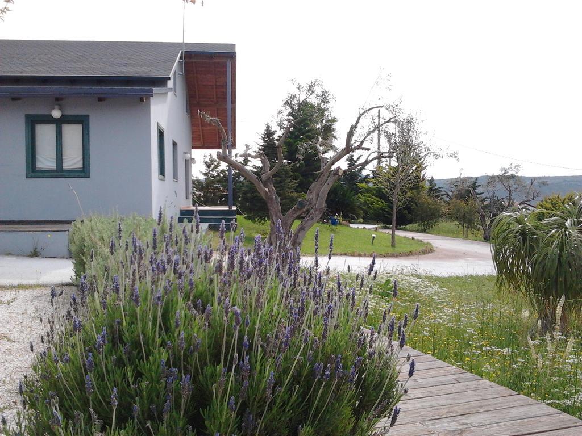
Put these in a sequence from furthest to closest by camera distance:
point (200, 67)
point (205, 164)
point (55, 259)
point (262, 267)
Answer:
1. point (205, 164)
2. point (200, 67)
3. point (55, 259)
4. point (262, 267)

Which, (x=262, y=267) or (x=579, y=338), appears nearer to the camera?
(x=262, y=267)

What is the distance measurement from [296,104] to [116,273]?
32847 mm

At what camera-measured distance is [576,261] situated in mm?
5535

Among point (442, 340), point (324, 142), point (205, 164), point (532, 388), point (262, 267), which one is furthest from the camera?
point (205, 164)

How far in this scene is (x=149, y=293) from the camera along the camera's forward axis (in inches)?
86.0

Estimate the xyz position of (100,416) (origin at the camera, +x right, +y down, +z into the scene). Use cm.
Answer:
(-75, 78, 202)

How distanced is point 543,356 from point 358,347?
344 centimetres

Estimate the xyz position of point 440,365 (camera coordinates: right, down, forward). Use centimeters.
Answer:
(106, 105, 364)

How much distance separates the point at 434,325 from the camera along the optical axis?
249 inches

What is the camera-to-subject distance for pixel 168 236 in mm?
2857

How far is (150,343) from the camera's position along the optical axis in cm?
203

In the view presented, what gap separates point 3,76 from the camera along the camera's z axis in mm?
12195

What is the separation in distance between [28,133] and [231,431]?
12.3 metres

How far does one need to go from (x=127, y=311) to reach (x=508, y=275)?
5099 mm

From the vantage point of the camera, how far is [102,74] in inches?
492

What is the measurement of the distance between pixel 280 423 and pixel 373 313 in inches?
195

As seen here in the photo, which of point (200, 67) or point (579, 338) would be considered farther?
point (200, 67)

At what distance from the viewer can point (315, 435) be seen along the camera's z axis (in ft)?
6.70

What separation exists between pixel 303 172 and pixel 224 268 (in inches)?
966

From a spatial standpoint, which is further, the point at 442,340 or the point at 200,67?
the point at 200,67

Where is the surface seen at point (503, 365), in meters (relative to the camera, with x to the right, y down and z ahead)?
(1.89, 1.31, 4.57)

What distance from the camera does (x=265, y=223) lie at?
24203mm
